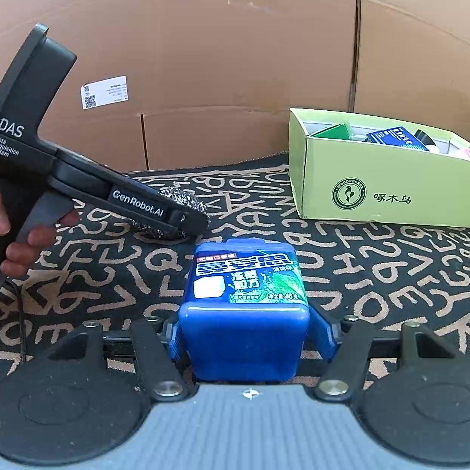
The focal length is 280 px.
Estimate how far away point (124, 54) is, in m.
0.313
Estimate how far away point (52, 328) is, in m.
0.148
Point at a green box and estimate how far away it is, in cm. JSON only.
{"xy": [340, 180], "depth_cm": 24.1}
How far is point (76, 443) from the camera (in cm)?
3.3
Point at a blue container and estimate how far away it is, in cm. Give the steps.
Location: (244, 317)
Opposite edges: (179, 309), (308, 309)
Size in the image = 308 - 179 = 129 px
Actual size: about 4.7 cm
Distance = focal length * actual size / size in the image = 280 * 4.7 / 129 = 10.2 cm
